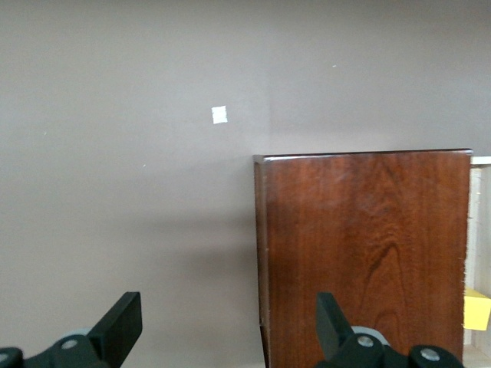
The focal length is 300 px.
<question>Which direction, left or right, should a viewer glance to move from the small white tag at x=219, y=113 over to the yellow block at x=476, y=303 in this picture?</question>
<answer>Right</answer>
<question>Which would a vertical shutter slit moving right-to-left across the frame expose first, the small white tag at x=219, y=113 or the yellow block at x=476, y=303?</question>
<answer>The yellow block</answer>
